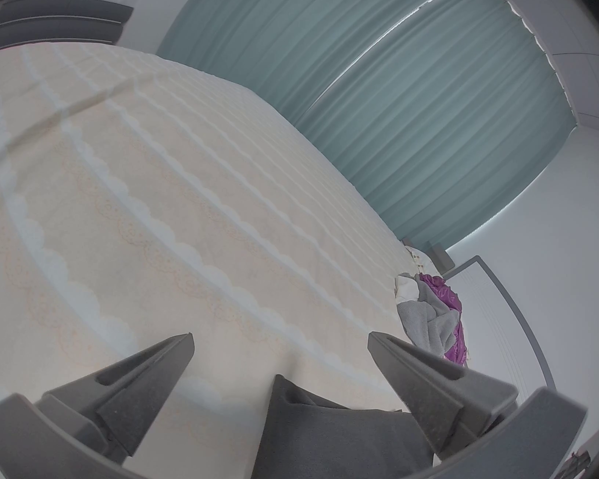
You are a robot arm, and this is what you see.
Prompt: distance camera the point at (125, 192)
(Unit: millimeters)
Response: 115 mm.

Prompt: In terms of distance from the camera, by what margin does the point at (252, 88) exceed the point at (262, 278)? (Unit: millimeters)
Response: 1037 mm.

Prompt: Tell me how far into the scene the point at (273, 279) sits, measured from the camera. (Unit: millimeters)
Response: 184 mm.

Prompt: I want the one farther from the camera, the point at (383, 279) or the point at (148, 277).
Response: The point at (383, 279).

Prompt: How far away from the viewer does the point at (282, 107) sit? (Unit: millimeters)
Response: 1260 mm.

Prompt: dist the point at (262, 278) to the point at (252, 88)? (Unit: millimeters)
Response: 1622 mm.

